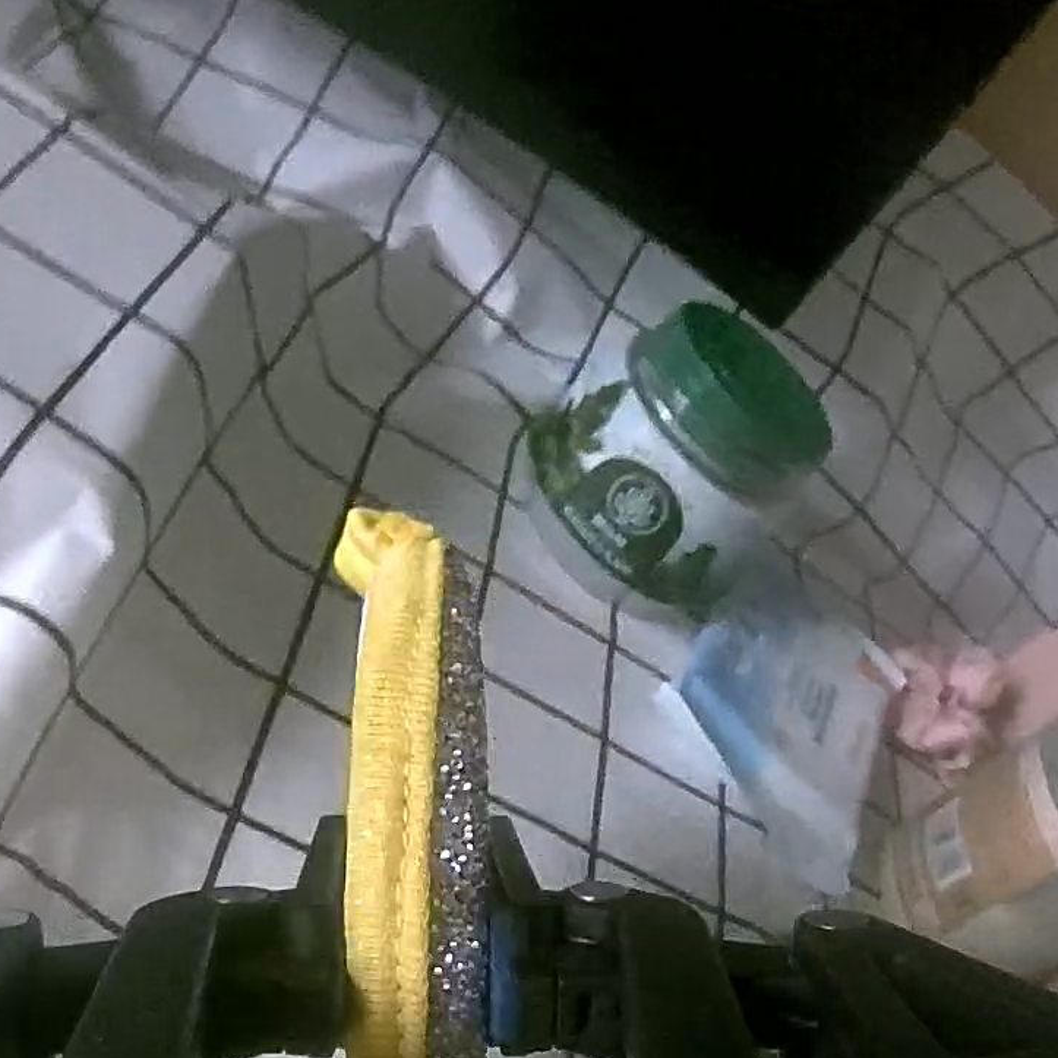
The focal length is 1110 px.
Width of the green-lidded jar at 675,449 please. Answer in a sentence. The green-lidded jar at 675,449 has a width of 7.2 centimeters.
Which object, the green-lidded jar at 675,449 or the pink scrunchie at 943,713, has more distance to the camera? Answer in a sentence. Comparing the green-lidded jar at 675,449 with the pink scrunchie at 943,713, the object at greater depth is the pink scrunchie.
